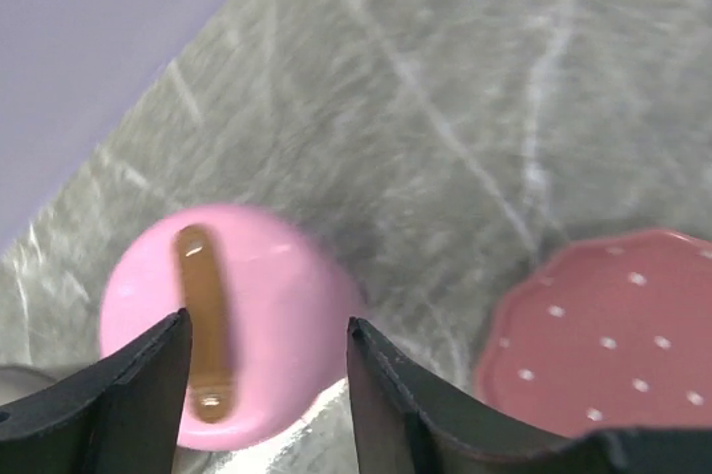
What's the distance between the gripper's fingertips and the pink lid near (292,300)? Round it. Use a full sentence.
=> The pink lid near (292,300) sits 6 cm from the gripper's fingertips.
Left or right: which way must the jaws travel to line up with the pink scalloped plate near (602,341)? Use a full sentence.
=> To bring the tool in line with the pink scalloped plate near (602,341), nudge it right.
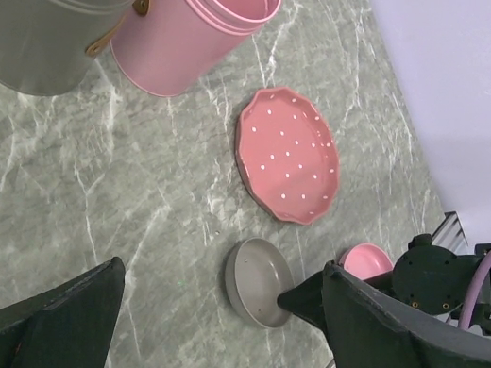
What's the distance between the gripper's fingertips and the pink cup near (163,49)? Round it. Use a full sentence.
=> The pink cup near (163,49) sits 28 cm from the gripper's fingertips.
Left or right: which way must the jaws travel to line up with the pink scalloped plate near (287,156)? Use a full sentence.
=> To bring the tool in line with the pink scalloped plate near (287,156), nudge it right.
